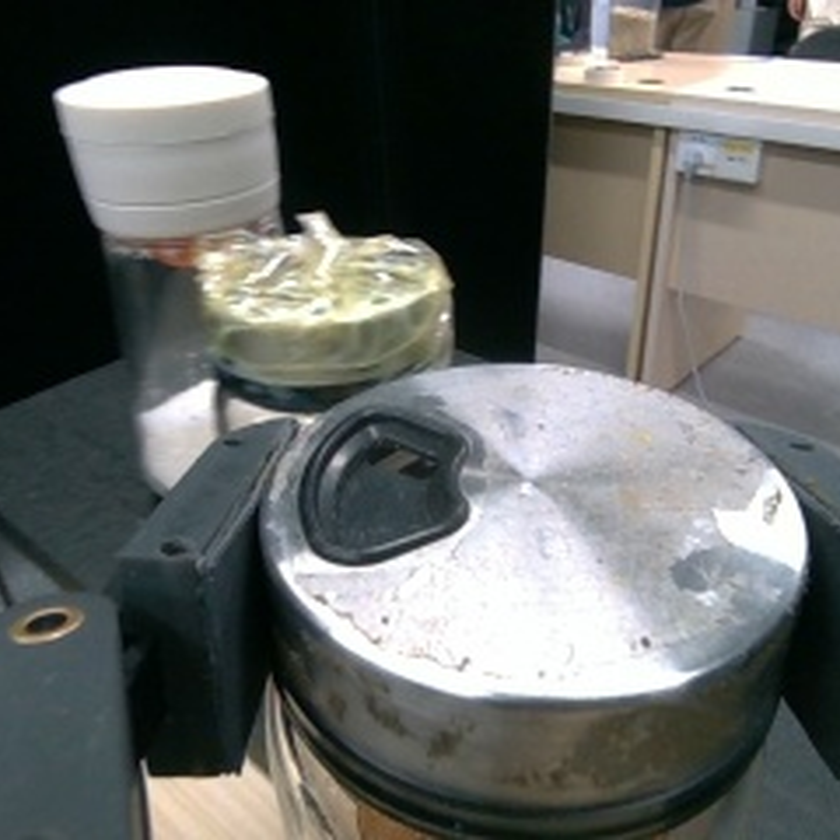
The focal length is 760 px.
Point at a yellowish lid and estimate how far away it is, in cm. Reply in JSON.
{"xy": [323, 306], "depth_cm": 15.3}
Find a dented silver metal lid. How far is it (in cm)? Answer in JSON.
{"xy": [540, 526], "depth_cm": 7.7}
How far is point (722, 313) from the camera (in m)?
2.036
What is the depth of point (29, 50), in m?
1.067
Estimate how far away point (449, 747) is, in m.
0.065
